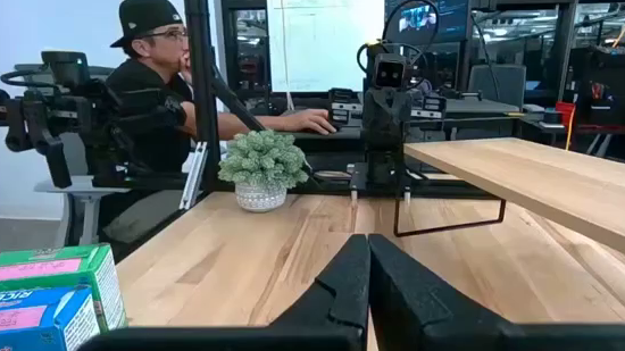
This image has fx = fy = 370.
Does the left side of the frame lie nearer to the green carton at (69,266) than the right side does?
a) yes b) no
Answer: a)
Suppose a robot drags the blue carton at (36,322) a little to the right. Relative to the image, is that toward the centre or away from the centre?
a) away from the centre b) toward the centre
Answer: b)
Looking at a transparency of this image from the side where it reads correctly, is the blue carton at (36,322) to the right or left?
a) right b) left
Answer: b)
